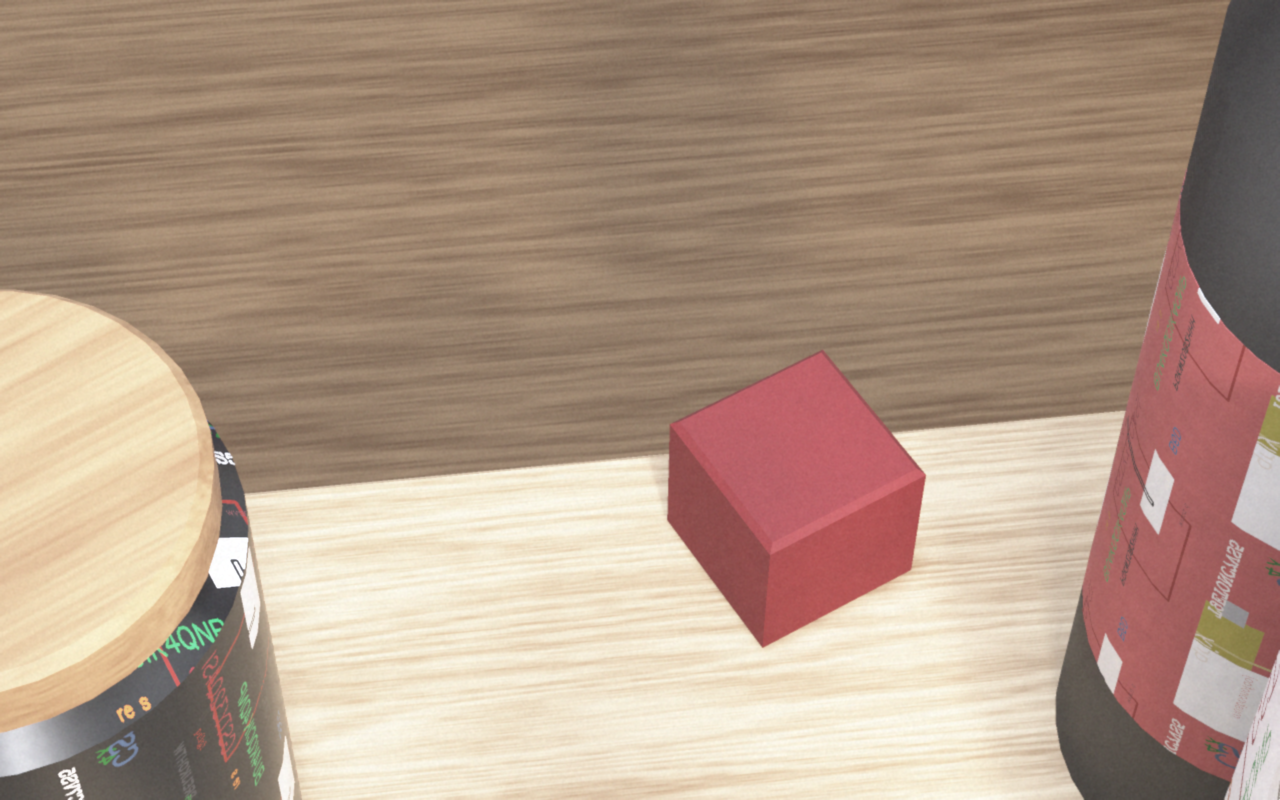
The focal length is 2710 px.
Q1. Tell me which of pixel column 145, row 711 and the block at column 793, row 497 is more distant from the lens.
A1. The block at column 793, row 497, I'd say.

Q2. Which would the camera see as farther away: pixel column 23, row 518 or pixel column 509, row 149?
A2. Pixel column 509, row 149 sits farther back.

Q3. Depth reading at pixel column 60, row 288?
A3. It's 1468 mm away.

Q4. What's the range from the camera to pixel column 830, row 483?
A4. Maybe 531 mm.

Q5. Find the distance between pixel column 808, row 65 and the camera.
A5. Pixel column 808, row 65 sits about 1573 mm away.

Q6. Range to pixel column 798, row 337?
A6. I'd estimate 1451 mm.

